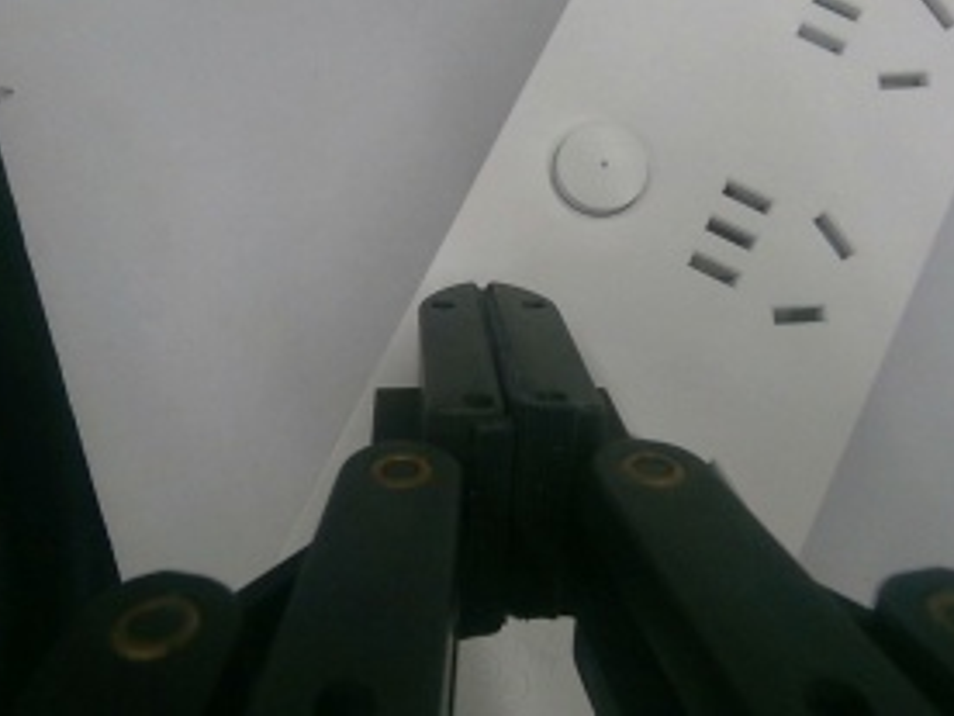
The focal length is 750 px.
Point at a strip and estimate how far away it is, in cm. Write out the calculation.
Pixel: (737, 147)
Endpoints: (544, 55), (937, 227)
Span in pixels = sqrt((937 - 544)^2 + (227 - 55)^2) = 429 px
Actual span: about 6.7 cm
Distance = focal length * actual span / span in pixels = 750 * 6.7 / 429 = 11.7 cm
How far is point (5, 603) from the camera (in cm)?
19.1
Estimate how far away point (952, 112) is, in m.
0.119
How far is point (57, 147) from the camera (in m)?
0.152
